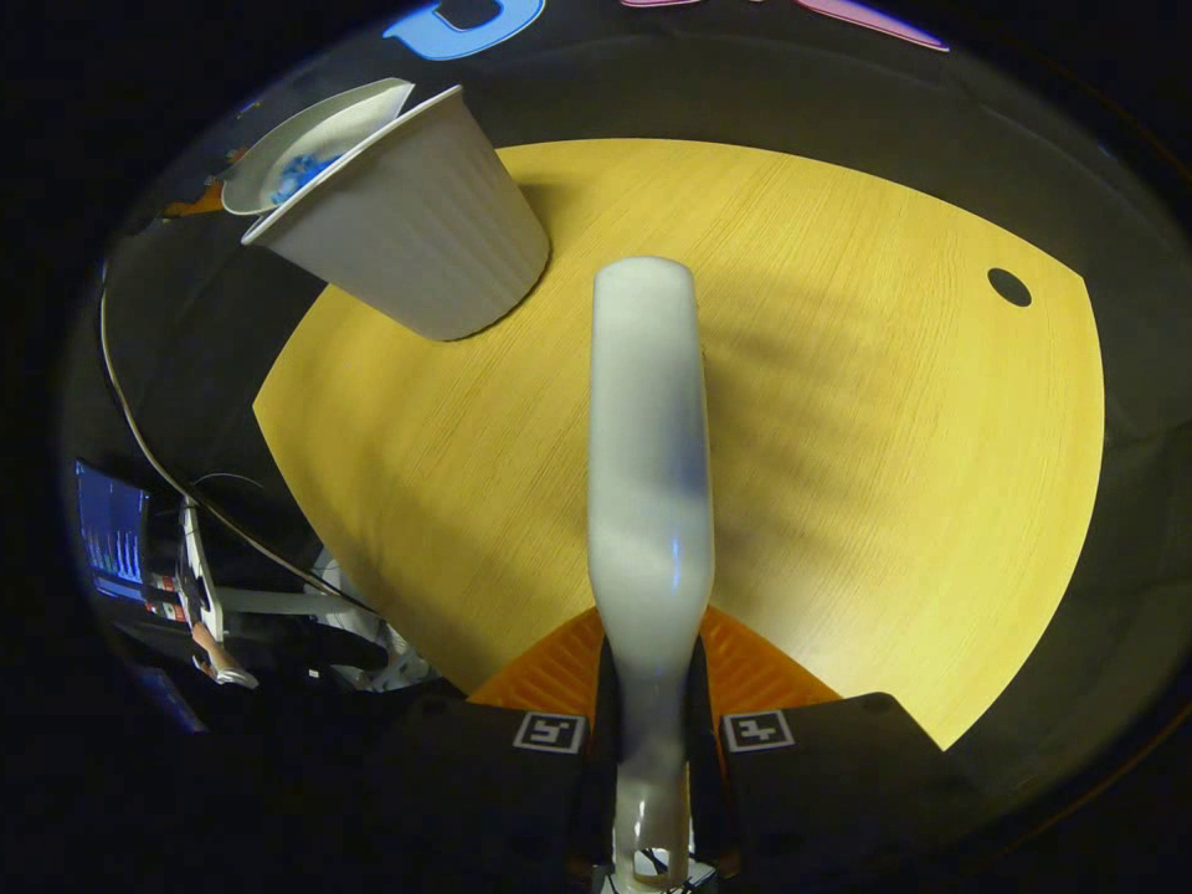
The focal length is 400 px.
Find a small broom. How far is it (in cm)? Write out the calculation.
Position in the image: (651, 472)
Endpoints: (589, 575), (713, 575)
Apparent span = 713 − 589 = 124 px
True span ≈ 3.0 cm
Depth = focal length × true span ÷ apparent span = 400 × 3.0 ÷ 124 = 9.7 cm
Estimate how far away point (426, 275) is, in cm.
17.1
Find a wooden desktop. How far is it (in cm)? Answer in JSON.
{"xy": [864, 472], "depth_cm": 17.5}
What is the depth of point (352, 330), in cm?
29.1
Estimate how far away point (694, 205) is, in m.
0.24
